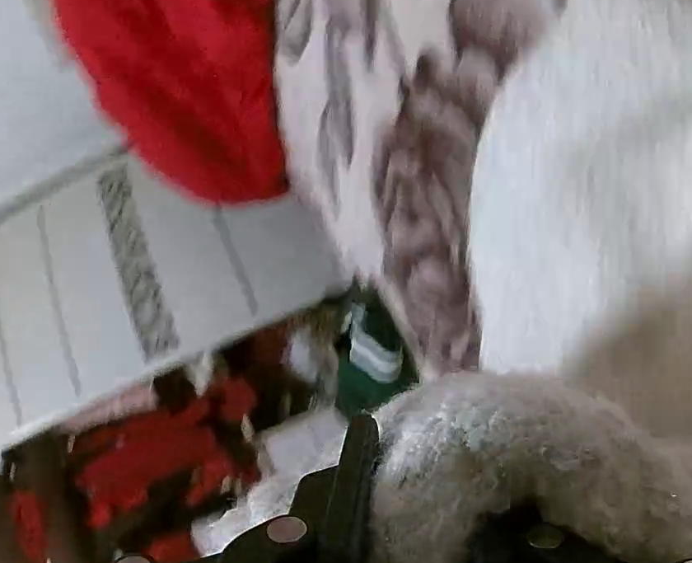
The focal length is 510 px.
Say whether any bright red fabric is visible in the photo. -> Yes, there is.
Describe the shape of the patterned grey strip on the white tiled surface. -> A long, narrow rectangle.
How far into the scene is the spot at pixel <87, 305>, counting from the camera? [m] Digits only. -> 1.83
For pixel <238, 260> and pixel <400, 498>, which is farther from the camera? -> pixel <238, 260>
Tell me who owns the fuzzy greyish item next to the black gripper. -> The photo can't show who owns it.
